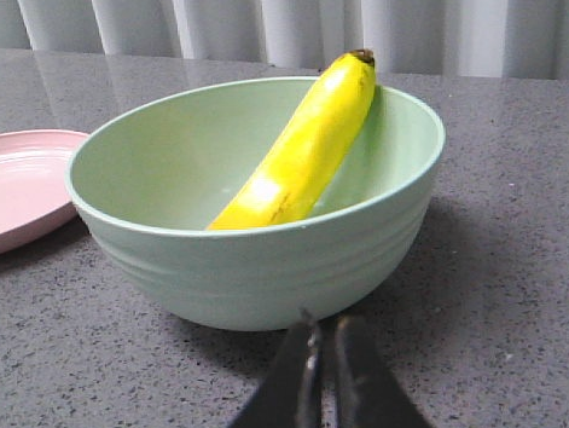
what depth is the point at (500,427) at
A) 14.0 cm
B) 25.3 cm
B

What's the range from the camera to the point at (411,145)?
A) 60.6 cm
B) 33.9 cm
B

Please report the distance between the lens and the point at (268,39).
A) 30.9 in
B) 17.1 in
A

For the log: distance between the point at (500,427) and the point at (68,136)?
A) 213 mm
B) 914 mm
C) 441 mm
C

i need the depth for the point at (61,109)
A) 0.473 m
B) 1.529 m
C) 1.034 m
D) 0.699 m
D

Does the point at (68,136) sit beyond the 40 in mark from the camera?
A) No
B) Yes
A

